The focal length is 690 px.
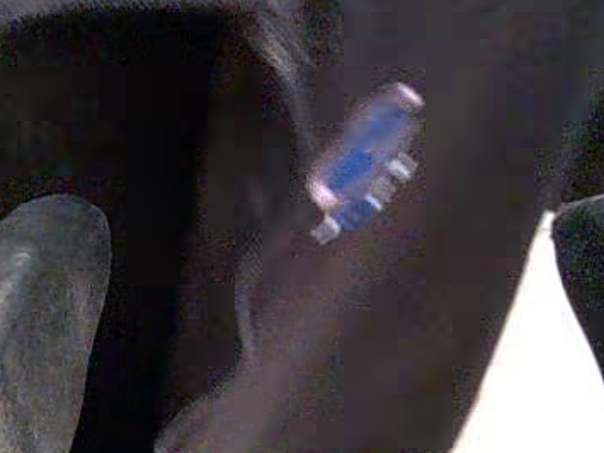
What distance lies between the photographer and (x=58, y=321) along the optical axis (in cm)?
7.2

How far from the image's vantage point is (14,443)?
2.42 inches

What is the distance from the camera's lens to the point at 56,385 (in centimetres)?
7.2

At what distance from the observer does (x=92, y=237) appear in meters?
0.09
